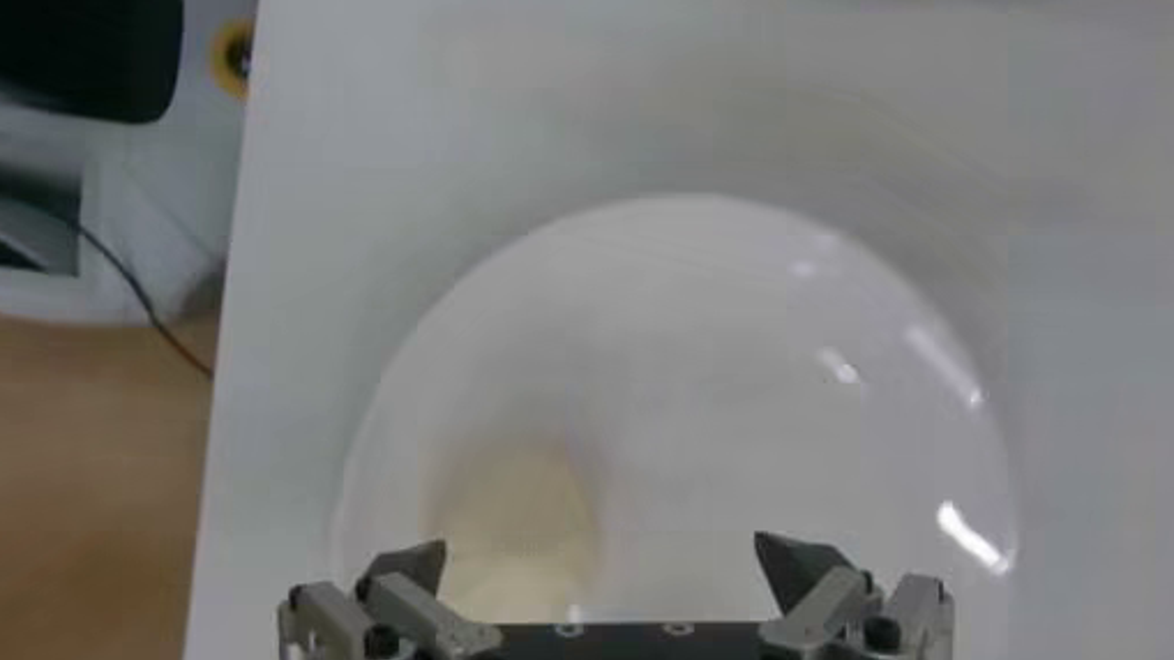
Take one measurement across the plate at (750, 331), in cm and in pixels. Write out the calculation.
Actual size ≈ 29.0 cm
Opposite edges: (386, 371), (1009, 480)
Apparent size = √((1009 − 386)² + (480 − 371)²) = 632 px
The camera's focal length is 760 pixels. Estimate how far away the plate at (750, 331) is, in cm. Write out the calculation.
Depth = focal length × actual size ÷ apparent size = 760 × 29.0 ÷ 632 = 34.9 cm
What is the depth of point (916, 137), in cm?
37.2
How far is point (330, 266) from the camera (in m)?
0.339
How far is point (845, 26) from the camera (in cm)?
36.7
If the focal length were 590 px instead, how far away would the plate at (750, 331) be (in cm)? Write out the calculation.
Depth = focal length × actual size ÷ apparent size = 590 × 29.0 ÷ 632 = 27.1 cm
